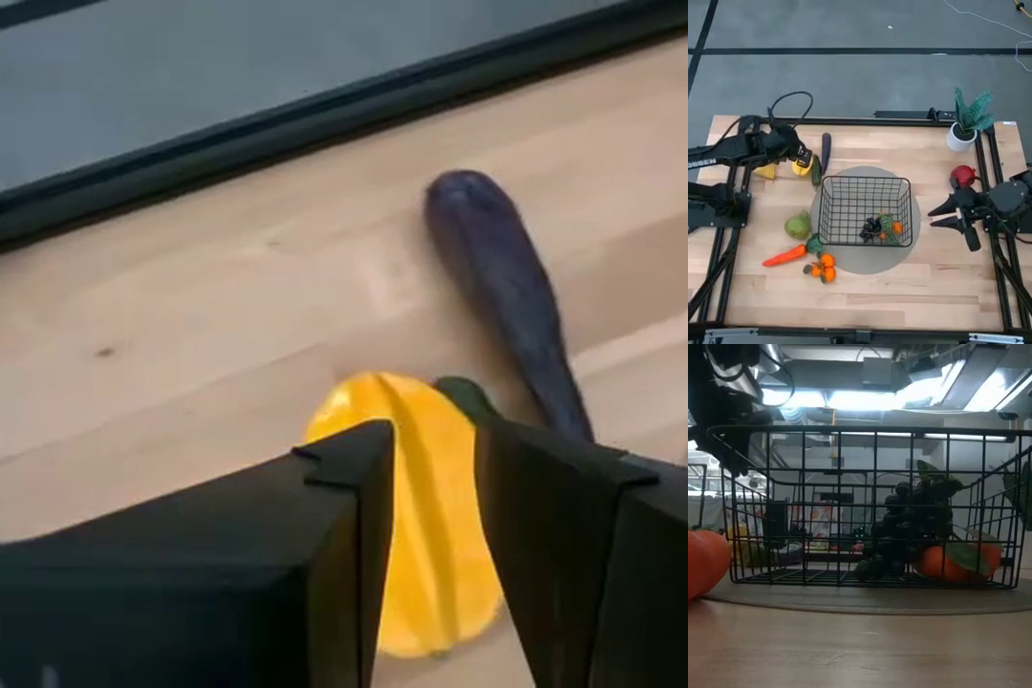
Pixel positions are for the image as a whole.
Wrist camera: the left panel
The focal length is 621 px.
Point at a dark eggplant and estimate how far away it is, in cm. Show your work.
Pixel: (501, 287)
Opposite edges: (486, 321), (554, 290)
Span in pixels = sqrt((554 - 486)^2 + (321 - 290)^2) = 75 px
True span: about 3.2 cm
Depth = focal length * true span / span in pixels = 621 * 3.2 / 75 = 26.5 cm
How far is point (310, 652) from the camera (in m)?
0.047
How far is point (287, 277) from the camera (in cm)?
28.3
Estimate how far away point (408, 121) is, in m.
0.319
